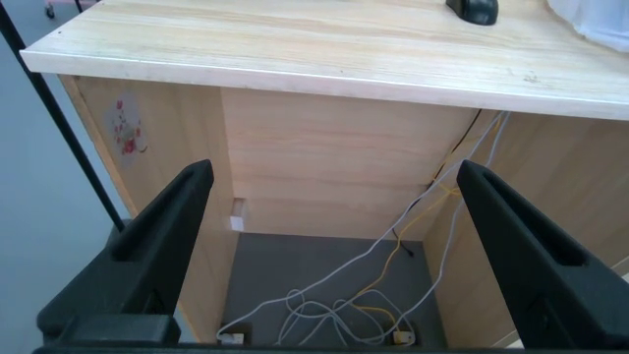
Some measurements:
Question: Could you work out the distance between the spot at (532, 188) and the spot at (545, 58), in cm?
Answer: About 47.3 centimeters.

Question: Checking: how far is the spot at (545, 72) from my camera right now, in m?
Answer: Close to 0.338 meters.

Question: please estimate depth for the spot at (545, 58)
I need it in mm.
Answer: It's about 363 millimeters away.

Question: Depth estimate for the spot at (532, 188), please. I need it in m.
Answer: Depth: 0.741 meters.

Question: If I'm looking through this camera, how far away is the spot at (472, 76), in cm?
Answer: Approximately 31.5 centimeters.

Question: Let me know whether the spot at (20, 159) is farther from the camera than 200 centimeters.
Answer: no

